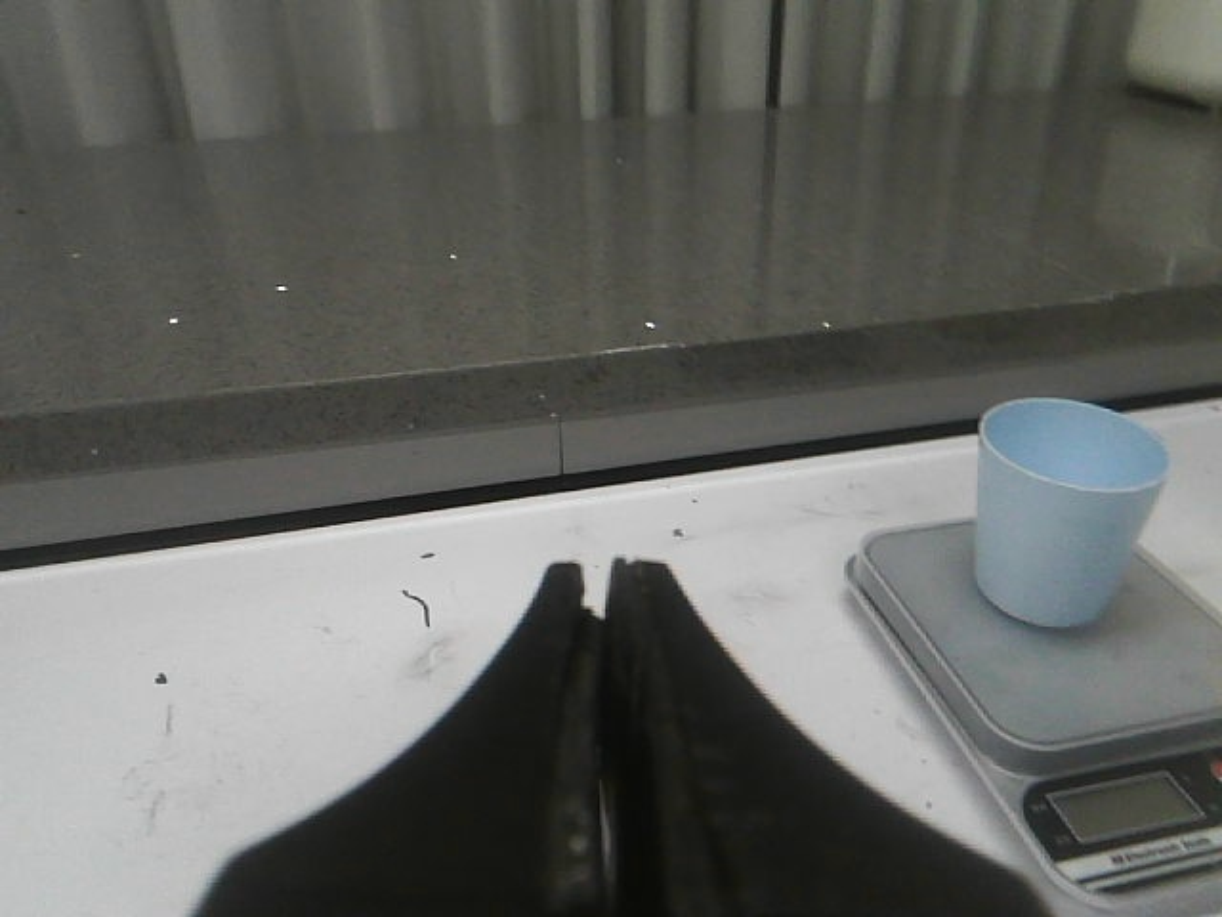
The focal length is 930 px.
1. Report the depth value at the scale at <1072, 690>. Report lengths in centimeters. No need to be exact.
It's roughly 39 cm from the lens.
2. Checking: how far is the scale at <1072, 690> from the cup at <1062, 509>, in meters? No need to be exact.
About 0.08 m apart.
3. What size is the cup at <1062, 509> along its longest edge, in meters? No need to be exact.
That's around 0.10 m.
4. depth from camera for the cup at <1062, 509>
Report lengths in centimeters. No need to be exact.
Estimated at 38 cm.
